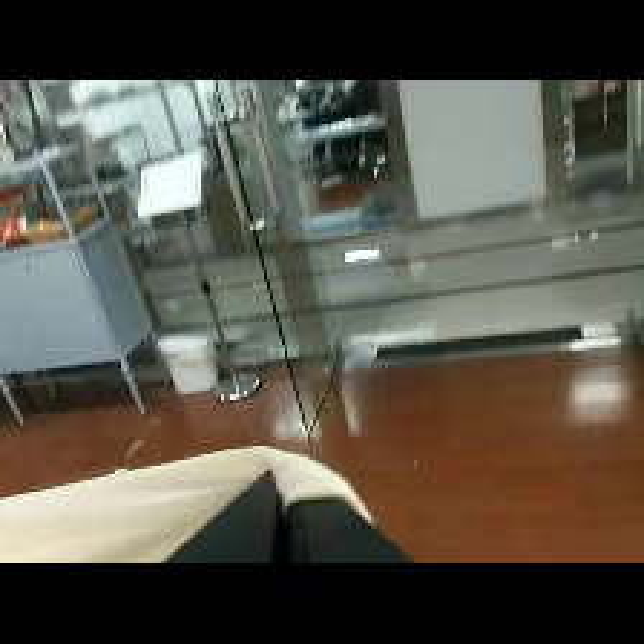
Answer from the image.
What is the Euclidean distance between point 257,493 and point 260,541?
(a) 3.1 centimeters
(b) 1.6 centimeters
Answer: (a)
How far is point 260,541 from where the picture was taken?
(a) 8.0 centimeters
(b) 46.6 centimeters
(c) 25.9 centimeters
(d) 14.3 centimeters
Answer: (d)
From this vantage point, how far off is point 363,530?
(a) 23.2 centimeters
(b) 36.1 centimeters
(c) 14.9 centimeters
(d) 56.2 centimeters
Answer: (c)
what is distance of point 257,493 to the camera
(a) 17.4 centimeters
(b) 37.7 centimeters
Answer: (a)
